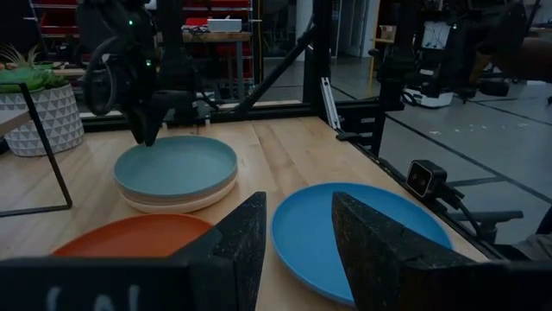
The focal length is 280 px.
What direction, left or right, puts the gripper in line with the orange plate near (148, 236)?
left
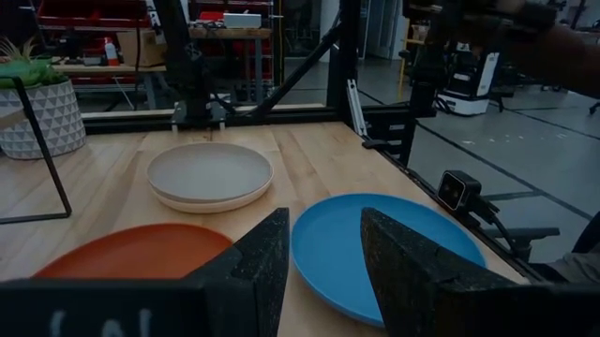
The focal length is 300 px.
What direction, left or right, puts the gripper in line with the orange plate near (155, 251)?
left
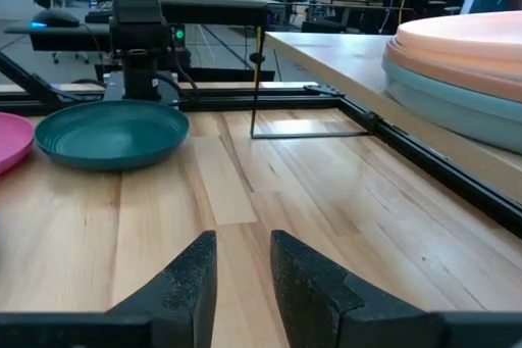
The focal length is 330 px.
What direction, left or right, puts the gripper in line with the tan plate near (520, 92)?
right
